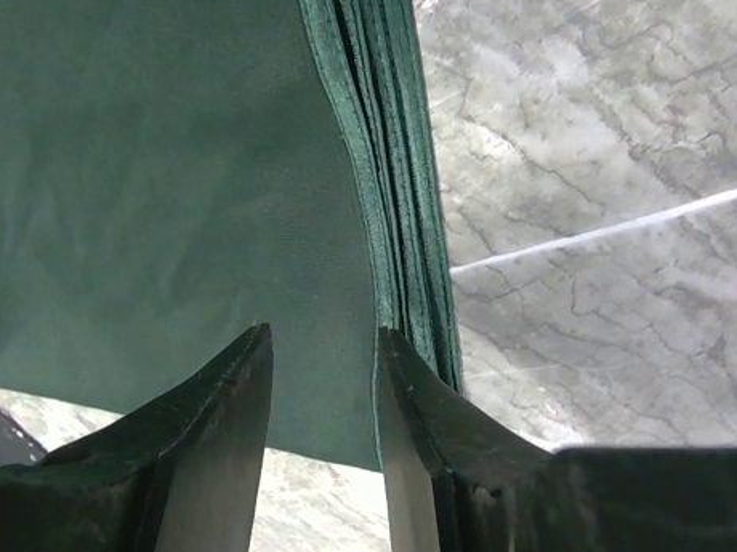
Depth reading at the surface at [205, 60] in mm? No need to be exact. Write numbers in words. one hundred sixty-four millimetres
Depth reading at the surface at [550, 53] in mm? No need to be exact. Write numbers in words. one hundred thirty-two millimetres
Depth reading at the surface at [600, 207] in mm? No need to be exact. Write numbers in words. one hundred forty-five millimetres
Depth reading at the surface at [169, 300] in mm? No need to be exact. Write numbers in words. two hundred nineteen millimetres
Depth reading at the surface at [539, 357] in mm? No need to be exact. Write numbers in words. one hundred seventy-two millimetres
